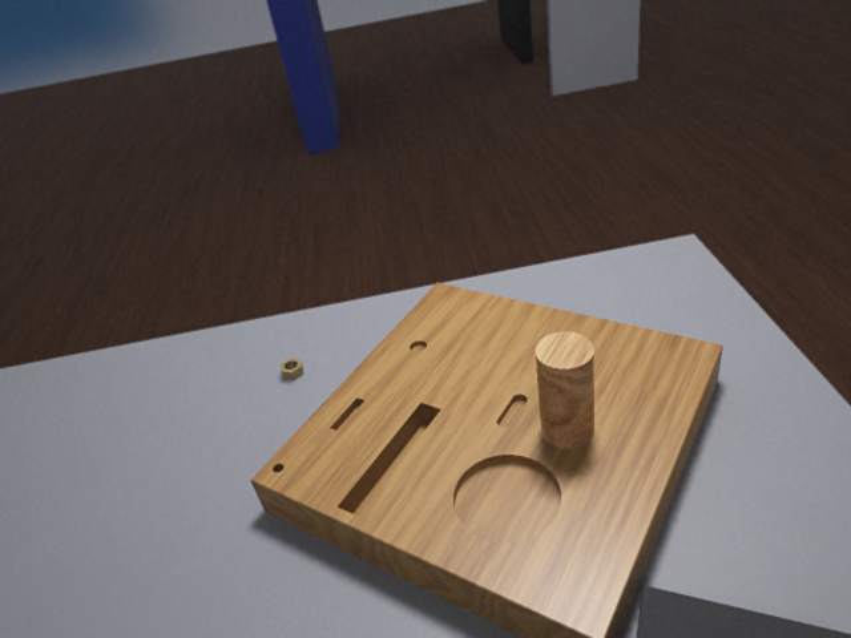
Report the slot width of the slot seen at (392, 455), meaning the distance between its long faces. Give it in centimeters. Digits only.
1.2

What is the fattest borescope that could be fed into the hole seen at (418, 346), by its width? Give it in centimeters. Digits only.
1.0

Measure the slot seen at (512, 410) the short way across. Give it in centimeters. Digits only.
0.8

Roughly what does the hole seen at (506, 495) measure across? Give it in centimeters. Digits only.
4.7

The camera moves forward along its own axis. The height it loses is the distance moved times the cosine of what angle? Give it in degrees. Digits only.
54

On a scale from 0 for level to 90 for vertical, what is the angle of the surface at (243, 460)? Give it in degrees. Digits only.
0

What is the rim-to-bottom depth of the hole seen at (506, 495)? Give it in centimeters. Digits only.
0.6

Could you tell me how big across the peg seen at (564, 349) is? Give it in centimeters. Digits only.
2.5

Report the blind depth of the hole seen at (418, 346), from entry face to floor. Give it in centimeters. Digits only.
0.4

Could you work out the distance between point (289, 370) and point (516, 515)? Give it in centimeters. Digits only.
18.1

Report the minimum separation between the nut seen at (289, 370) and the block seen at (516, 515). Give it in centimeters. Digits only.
4.9

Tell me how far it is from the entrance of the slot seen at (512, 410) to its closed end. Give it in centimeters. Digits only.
0.4

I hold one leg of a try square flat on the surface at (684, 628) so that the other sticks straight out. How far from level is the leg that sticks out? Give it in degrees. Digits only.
90

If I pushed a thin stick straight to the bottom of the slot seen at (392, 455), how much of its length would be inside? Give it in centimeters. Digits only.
1.4

